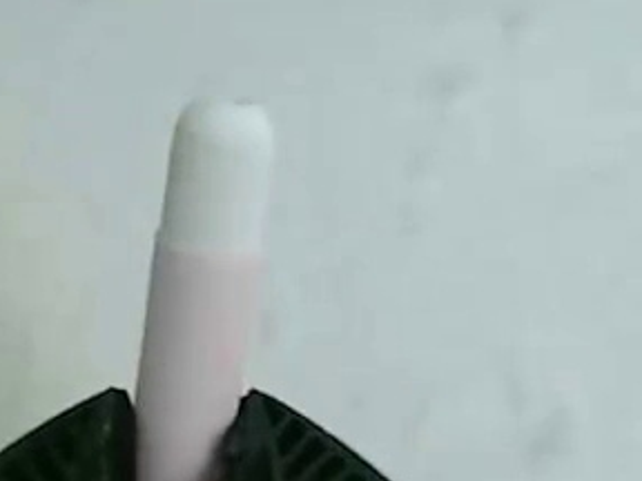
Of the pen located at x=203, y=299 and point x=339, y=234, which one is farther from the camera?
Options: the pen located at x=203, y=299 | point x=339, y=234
point x=339, y=234
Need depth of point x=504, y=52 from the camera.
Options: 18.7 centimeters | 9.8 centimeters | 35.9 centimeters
35.9 centimeters
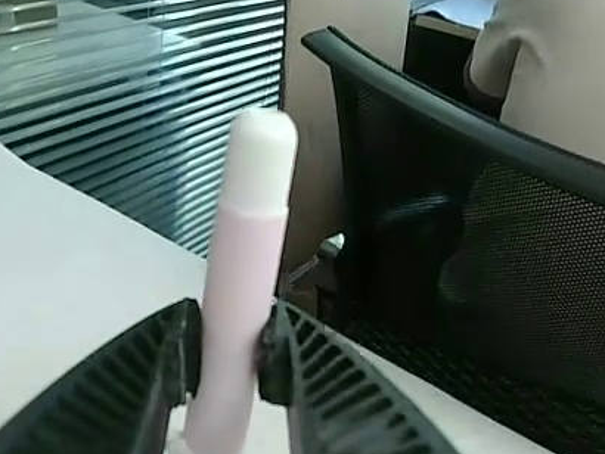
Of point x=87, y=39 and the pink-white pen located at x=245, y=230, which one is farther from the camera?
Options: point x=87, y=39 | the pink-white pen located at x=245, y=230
point x=87, y=39
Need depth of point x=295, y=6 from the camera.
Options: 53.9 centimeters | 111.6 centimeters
111.6 centimeters
